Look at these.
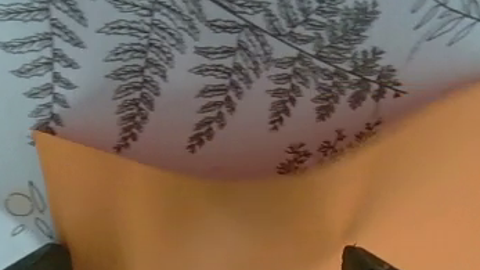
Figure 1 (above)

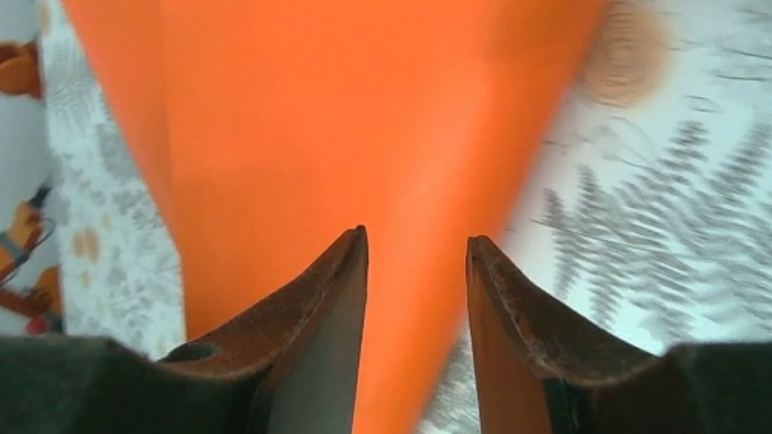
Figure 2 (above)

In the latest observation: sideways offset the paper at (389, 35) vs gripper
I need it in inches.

My estimate is 0.4 in to the left.

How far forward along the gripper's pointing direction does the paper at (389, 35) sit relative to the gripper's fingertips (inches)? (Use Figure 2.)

Roughly 3.9 in.

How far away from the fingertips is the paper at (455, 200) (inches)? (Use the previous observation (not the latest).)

My estimate: 3.0 in.

